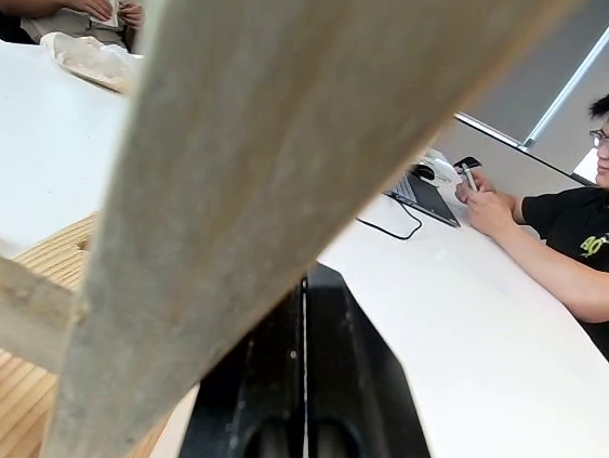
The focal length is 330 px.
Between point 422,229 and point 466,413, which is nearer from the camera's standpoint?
point 466,413

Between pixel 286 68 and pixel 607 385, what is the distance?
58.5 centimetres

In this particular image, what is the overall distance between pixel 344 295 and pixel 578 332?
62.6 centimetres

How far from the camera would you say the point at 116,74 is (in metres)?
0.61

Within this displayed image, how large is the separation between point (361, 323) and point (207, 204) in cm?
4.2

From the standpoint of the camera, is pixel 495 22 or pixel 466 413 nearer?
pixel 495 22

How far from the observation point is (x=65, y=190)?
12.65 inches

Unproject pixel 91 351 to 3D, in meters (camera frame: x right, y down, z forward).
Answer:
(-0.039, 0.022, 0.059)

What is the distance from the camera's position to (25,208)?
0.28 metres

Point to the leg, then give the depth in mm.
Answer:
(279,135), 41 mm

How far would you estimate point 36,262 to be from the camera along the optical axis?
213 mm

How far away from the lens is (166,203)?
45mm

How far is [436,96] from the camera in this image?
0.128 ft

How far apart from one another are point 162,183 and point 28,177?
0.36m

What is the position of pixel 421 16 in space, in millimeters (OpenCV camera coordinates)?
(13, -24, 39)

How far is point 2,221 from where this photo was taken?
25.9 centimetres

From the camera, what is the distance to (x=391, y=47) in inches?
1.45
